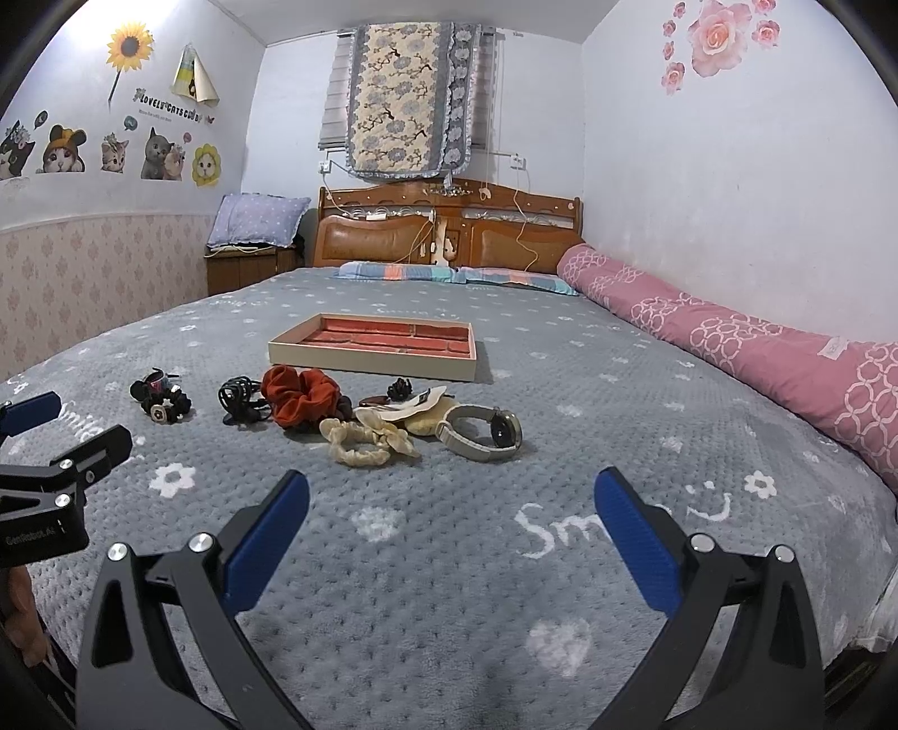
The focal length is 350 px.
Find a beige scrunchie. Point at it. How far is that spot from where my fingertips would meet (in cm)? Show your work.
Where the fingertips would meet: at (452, 464), depth: about 12.9 cm
Beige scrunchie: at (375, 432), depth: about 30.5 cm
Ahead = object depth - fingertip depth = 30.5 - 12.9 = 17.6 cm
Right of the fingertips: about -6.8 cm
Down from the fingertips: about 2.1 cm
Straight-line distance = sqrt(ahead^2 + right^2 + down^2) = sqrt(17.6^2 + (-6.8)^2 + 2.1^2) = 19.0 cm
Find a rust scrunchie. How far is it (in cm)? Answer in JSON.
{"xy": [303, 396], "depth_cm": 32.6}
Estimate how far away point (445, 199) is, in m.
2.092
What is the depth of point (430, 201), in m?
2.094
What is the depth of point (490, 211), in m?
2.116
